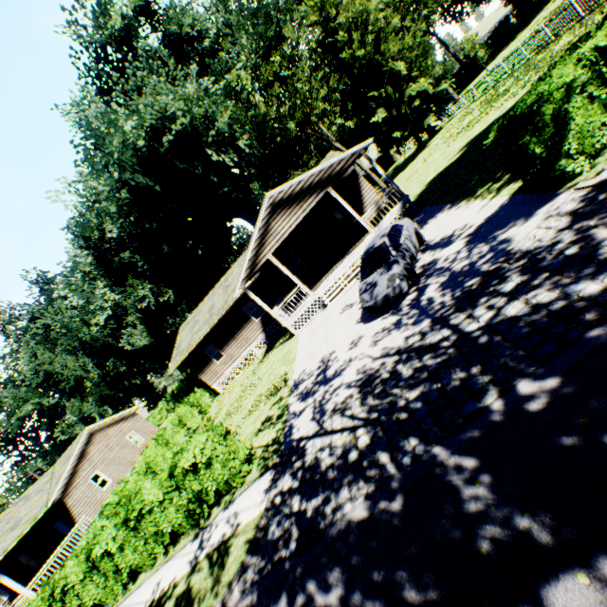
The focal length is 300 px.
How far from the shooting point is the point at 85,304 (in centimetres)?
5425

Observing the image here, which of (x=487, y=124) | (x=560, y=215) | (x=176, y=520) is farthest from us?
(x=487, y=124)

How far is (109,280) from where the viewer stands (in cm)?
3538

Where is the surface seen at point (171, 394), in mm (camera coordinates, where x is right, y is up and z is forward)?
(-24889, -17039, 57094)

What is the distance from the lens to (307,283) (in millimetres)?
23094

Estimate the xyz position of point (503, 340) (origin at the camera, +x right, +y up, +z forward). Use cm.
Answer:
(345, -63, 524)

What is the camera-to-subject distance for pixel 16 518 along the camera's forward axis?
852 inches

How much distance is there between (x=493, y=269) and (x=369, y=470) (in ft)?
17.2

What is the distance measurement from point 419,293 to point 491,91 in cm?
2809

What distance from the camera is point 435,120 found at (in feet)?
122

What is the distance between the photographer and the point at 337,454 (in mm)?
6672

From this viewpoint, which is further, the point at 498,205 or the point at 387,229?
the point at 387,229

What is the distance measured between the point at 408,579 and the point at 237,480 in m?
6.84

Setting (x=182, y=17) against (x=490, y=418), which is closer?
(x=490, y=418)

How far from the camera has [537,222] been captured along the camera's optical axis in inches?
278

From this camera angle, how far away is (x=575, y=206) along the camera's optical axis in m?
6.34

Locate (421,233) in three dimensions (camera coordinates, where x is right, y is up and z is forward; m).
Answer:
(4.84, 2.85, 12.43)

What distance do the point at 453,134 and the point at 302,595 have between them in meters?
31.5

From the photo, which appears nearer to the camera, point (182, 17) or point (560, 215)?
point (560, 215)

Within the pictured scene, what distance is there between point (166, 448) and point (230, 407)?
5085 millimetres

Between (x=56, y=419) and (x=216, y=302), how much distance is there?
7611 cm

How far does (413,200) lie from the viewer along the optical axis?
65.7 feet

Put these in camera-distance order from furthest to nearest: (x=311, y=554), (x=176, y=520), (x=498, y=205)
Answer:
(x=176, y=520), (x=498, y=205), (x=311, y=554)
